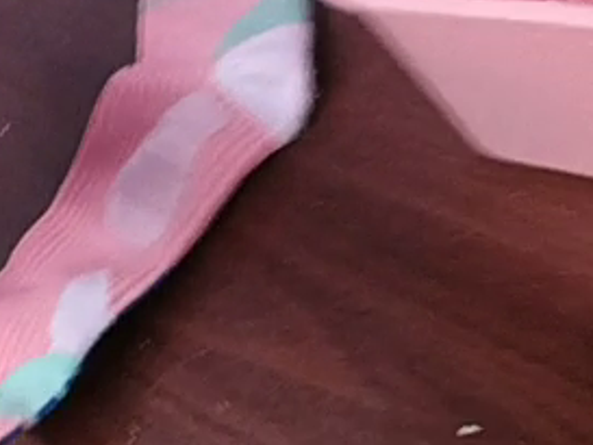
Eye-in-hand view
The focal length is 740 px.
I need to know if point [400, 124] is closer than 0.1 metres to the camera. Reply YES or NO.
NO.
How far apart are point [581, 309] and point [541, 111] in real space, point to point?
About 0.053 metres.
Please report the distance between the lens and point [581, 309].
About 0.177 metres.
What's nearer the camera in this picture, point [92, 74] or point [116, 331]?
Point [116, 331].
Q: distance between point [116, 331] and point [400, 124]?
About 0.122 metres.
Depth of point [559, 313] from the viewer?
About 0.180 metres.
